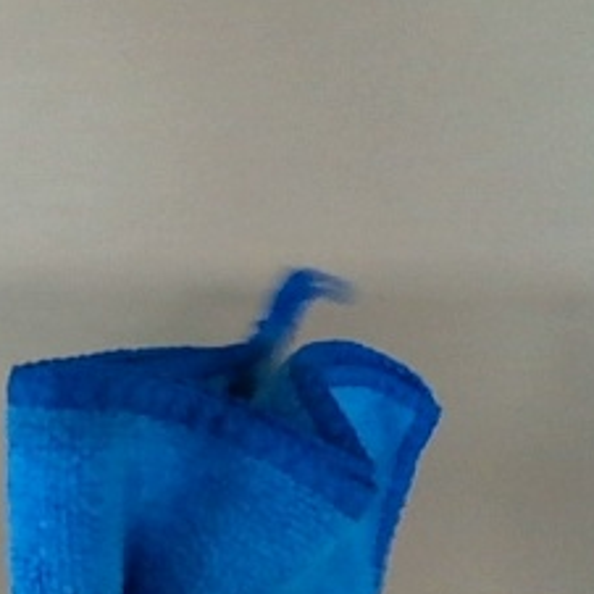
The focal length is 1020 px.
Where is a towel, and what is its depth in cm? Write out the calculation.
Pixel: (206, 495)
Edges: (10, 590), (381, 580)
Size in pixels = √((381 − 10)² + (590 − 580)²) = 371 px
True size ≈ 5.9 cm
Distance from the camera = focal length × true size ÷ size in pixels = 1020 × 5.9 ÷ 371 = 16.2 cm
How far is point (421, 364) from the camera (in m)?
0.35
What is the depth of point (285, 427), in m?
0.16
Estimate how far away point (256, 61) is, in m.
0.35
